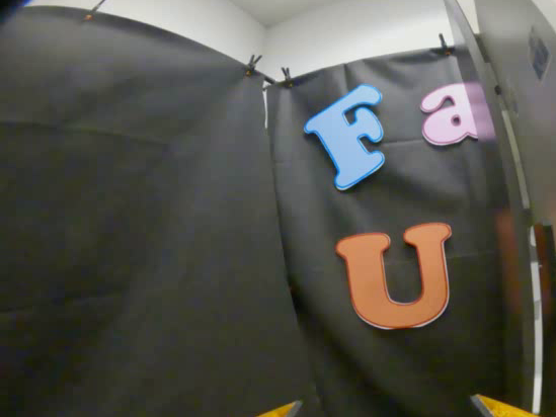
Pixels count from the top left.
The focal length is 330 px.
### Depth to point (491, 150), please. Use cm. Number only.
36.2

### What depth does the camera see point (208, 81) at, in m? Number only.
0.870

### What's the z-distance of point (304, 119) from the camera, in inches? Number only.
40.7

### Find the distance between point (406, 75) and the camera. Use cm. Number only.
90.1

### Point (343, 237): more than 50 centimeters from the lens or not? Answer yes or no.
Yes

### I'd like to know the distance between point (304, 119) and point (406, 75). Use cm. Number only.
36.4

